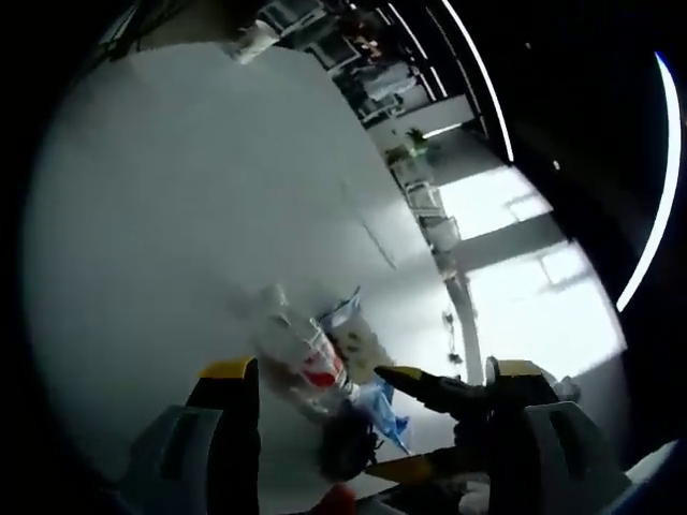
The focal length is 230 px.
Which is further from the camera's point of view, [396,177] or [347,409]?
[396,177]

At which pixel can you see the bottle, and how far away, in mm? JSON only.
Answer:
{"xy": [303, 358], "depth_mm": 193}

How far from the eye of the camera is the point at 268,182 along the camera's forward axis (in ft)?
0.937

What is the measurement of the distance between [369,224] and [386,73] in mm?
2363

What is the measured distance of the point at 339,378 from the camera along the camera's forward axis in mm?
217

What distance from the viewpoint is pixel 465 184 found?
4.259 meters

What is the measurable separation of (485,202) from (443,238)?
1919mm

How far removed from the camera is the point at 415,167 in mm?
3181

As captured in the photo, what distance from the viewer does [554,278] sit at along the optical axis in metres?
2.165

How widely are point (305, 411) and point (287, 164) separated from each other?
36.1 centimetres

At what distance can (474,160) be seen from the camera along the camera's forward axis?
14.462 ft

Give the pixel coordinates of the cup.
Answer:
(258, 41)

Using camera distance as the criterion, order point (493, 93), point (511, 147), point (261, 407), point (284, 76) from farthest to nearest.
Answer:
point (511, 147), point (493, 93), point (284, 76), point (261, 407)

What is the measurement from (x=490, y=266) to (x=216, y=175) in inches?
128.05

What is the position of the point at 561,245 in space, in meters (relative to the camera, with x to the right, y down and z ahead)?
(2.768, -0.284, 2.332)

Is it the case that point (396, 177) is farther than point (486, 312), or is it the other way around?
point (396, 177)

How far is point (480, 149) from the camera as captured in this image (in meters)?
4.537

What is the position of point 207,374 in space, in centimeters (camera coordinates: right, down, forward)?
(-7.0, 4.9, 7.4)

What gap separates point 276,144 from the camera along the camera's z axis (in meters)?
0.318
